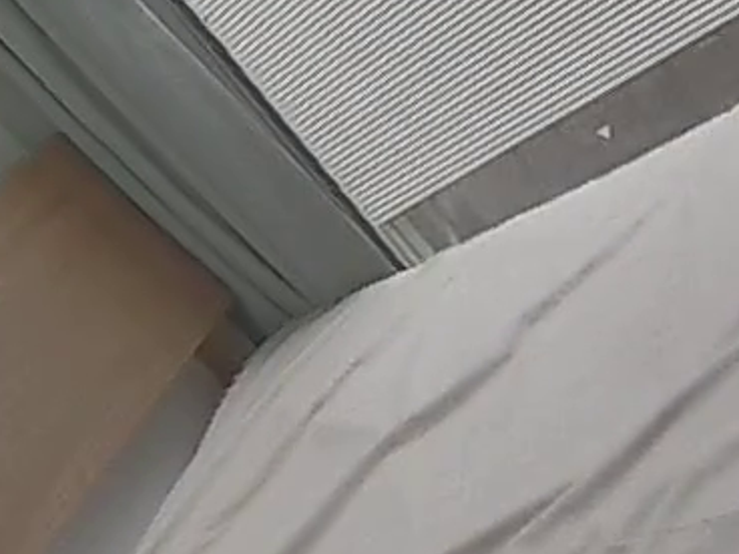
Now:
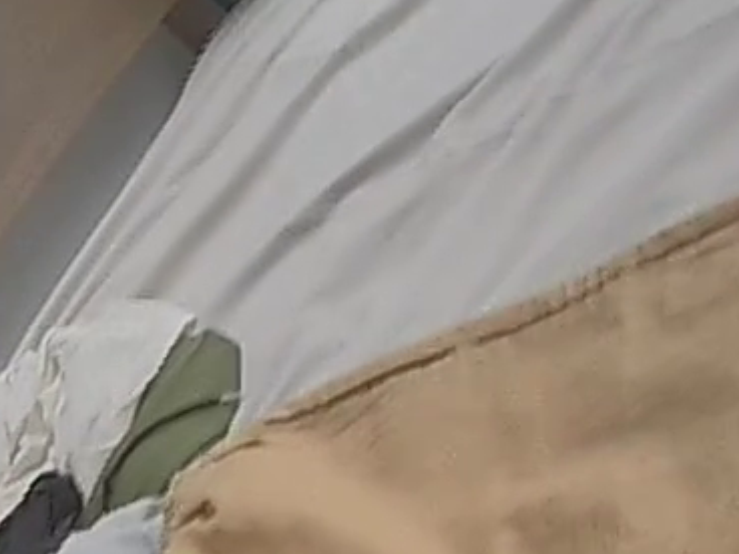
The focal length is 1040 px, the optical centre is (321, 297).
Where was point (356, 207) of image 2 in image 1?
out of view
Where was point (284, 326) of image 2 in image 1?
out of view
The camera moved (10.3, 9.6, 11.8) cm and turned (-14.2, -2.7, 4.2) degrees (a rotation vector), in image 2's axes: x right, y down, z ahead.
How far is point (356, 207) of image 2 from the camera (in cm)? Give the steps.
Match in image 1: out of view, so can't triangulate
Estimated depth ≈ 69.7 cm
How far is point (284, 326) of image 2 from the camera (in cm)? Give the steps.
Match in image 1: out of view, so can't triangulate
Estimated depth ≈ 66.4 cm
